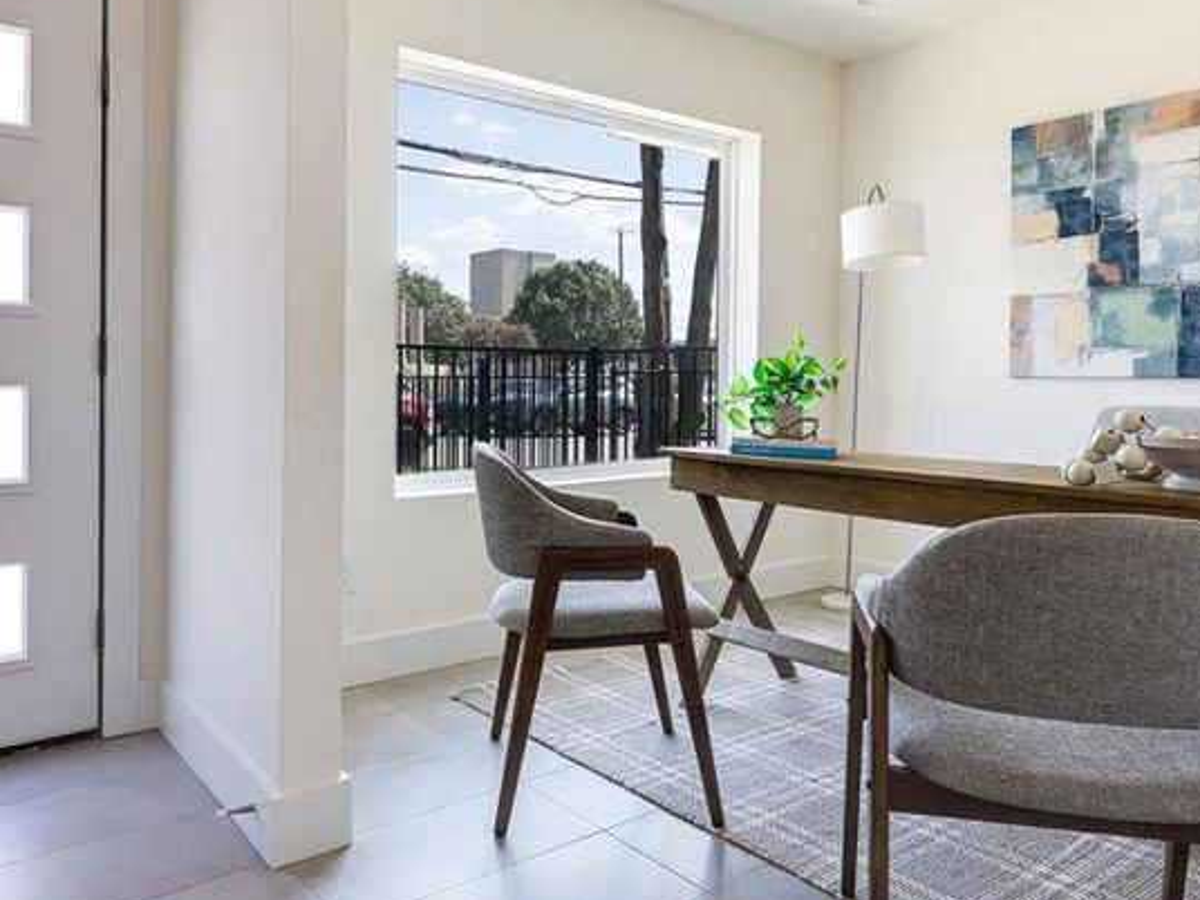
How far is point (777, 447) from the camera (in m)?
2.889
